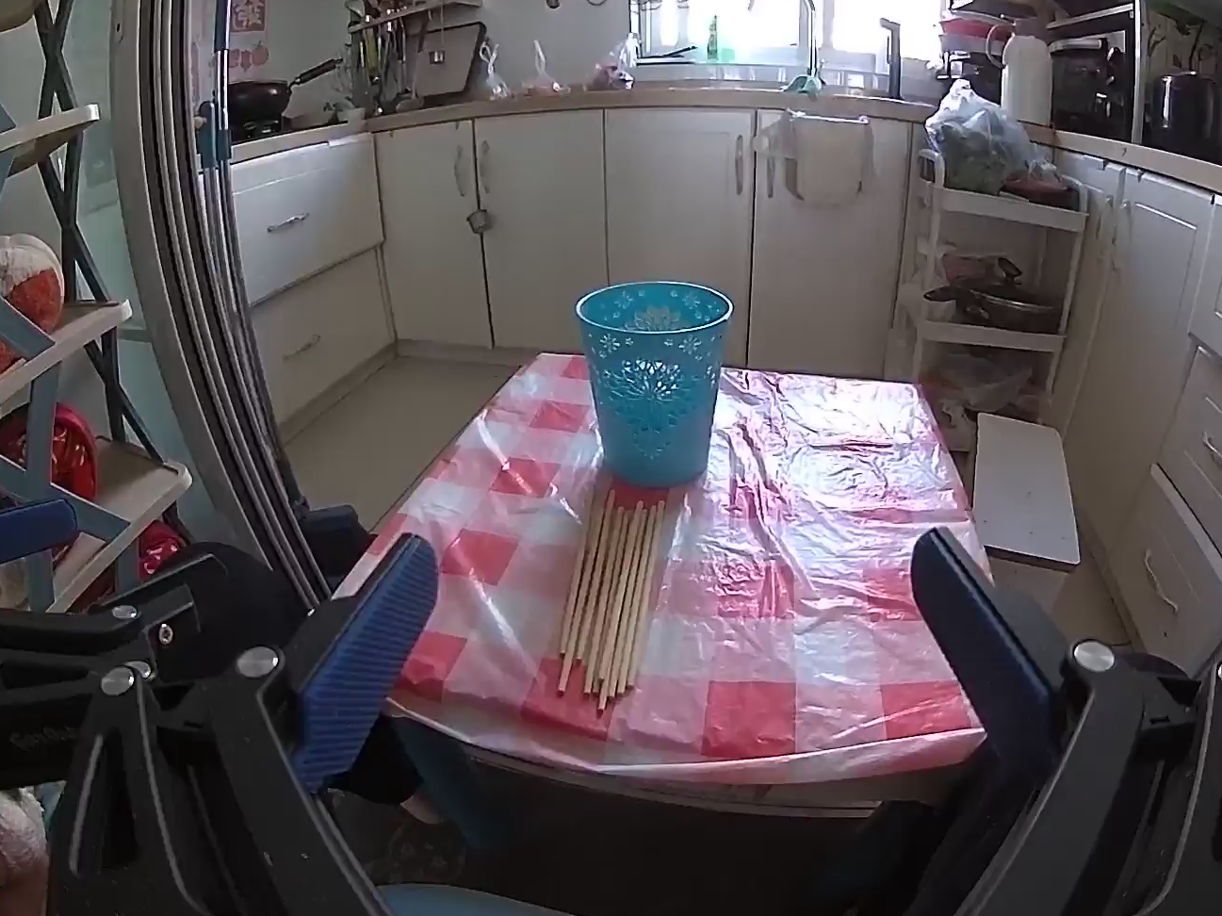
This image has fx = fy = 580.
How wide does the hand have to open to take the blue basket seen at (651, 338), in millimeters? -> 106 mm, roughly.
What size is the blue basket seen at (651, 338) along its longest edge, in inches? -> Somewhere around 7.7 in.
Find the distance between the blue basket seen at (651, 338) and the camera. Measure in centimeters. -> It's 44.6 cm away.
